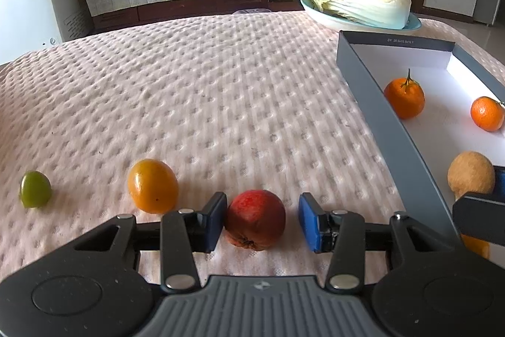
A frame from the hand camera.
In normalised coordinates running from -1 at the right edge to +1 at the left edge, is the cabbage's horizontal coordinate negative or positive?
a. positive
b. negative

b

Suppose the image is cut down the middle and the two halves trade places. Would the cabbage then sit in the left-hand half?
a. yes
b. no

a

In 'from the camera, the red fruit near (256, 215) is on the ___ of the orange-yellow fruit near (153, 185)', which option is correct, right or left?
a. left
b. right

b

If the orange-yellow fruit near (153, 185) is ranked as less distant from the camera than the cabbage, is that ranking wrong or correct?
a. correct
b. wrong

a

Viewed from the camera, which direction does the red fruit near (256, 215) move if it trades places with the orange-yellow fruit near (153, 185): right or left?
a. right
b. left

b

